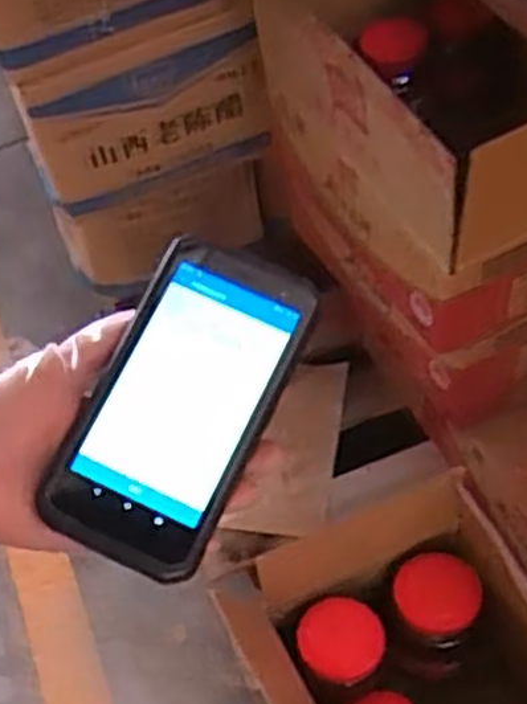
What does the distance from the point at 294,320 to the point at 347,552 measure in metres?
0.459

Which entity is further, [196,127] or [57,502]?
[196,127]

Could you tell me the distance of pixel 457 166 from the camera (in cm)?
80.7

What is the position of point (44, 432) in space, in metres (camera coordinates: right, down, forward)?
(-0.099, 0.036, 0.419)

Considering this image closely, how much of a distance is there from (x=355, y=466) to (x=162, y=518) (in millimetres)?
931

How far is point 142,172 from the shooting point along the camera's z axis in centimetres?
129.4

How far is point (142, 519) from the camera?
0.416 metres

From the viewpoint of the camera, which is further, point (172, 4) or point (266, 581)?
point (172, 4)

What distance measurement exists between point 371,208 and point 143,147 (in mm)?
393

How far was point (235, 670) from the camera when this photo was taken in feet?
4.059

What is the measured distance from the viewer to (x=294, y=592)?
0.883 metres

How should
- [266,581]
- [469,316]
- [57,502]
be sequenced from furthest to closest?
[469,316] → [266,581] → [57,502]

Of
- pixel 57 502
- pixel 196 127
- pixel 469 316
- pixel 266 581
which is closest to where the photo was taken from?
pixel 57 502

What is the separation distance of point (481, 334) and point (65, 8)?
0.589 m

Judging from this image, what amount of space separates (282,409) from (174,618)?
0.334 m

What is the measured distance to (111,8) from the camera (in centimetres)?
113.6

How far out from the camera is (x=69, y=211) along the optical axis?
1323mm

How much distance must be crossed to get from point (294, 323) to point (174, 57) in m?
0.809

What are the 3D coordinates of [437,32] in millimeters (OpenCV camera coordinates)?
(191, -354, 1170)

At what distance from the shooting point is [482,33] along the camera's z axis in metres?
1.165

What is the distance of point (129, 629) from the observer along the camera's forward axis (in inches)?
50.76

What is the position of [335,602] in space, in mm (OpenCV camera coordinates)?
(68, 235, 870)

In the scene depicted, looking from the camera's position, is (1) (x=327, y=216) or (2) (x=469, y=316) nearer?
(2) (x=469, y=316)
